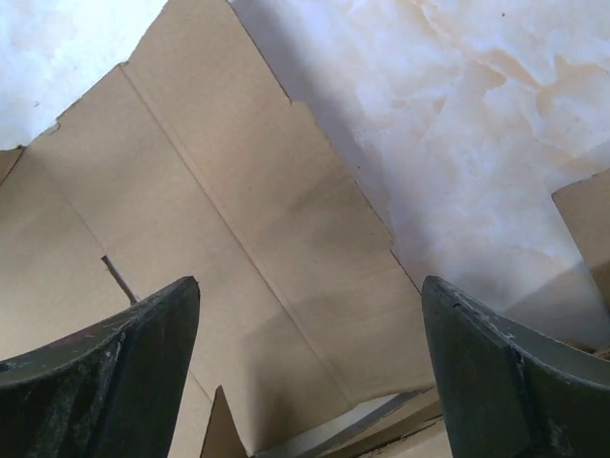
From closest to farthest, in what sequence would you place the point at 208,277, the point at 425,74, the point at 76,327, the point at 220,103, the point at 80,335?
the point at 80,335 → the point at 425,74 → the point at 220,103 → the point at 208,277 → the point at 76,327

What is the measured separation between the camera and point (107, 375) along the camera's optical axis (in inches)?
3.37

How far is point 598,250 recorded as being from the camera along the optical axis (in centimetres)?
15.3

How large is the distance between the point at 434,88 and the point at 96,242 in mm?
165

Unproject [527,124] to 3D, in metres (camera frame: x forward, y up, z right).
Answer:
(0.150, 0.037, 0.079)

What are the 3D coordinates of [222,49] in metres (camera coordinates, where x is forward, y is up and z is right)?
(0.172, 0.071, -0.032)

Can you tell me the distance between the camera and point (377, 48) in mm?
157

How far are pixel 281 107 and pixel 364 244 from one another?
0.063 m

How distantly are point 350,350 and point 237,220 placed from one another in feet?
0.243

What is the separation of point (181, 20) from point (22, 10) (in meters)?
0.076

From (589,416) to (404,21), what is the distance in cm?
13.7

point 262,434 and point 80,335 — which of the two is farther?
point 262,434

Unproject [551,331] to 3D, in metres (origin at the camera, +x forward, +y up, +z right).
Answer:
(0.165, -0.039, 0.096)

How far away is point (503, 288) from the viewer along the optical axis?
0.166m

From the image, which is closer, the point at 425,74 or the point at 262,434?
the point at 425,74

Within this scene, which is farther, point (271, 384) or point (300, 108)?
point (271, 384)

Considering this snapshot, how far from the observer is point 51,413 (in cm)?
6.8

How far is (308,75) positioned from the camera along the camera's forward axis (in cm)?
16.6

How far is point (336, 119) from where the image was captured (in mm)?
167

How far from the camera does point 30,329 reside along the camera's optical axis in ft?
0.766

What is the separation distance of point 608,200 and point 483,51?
0.226 feet

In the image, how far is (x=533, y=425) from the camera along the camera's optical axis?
7.3cm

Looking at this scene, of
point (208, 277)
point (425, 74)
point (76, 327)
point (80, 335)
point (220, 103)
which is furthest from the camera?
point (76, 327)
